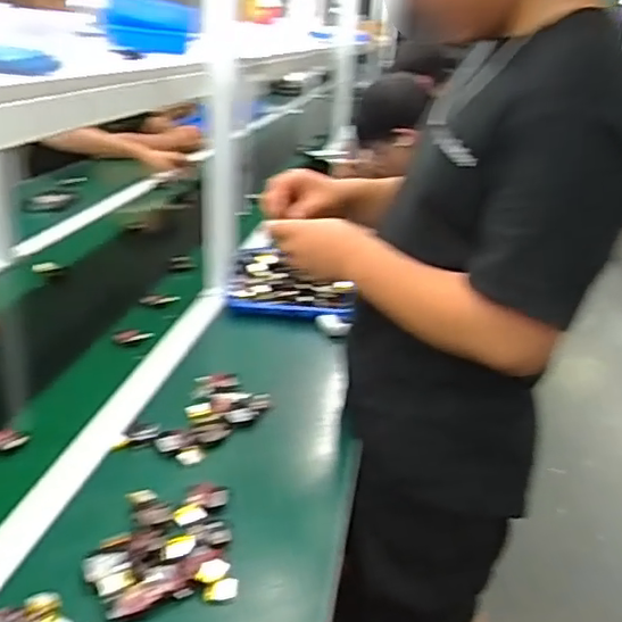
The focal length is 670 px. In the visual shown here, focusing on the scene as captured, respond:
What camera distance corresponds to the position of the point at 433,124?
812 mm

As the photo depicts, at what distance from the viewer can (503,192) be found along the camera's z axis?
65.8 centimetres

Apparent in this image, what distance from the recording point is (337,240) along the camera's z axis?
0.757 meters

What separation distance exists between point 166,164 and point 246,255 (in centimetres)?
79.5

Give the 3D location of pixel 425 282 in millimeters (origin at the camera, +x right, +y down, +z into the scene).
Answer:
(121, -30, 691)

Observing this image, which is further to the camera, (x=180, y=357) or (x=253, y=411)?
(x=180, y=357)

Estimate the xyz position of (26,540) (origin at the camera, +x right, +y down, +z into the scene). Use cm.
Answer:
(-27.2, 22.1, 65.9)

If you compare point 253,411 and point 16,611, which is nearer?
point 16,611

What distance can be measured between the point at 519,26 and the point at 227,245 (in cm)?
68.5

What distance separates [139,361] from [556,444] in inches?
44.89

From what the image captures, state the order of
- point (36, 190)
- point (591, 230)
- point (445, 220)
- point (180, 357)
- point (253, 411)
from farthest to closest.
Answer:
1. point (36, 190)
2. point (180, 357)
3. point (253, 411)
4. point (445, 220)
5. point (591, 230)

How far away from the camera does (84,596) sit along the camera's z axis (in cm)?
59.8

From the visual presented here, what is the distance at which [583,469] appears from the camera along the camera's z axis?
168.2 centimetres

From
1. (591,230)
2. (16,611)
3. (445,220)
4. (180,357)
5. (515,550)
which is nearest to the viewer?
(16,611)

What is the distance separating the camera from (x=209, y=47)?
114.5cm

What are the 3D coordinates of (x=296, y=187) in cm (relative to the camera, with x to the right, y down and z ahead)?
(-1.8, -15.9, 86.3)

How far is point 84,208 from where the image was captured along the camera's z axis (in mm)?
1724

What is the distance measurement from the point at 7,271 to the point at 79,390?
459mm

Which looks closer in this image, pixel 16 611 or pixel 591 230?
pixel 16 611

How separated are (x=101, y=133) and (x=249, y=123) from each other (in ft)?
3.407

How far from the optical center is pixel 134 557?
2.096 ft

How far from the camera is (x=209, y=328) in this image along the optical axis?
1.135 meters
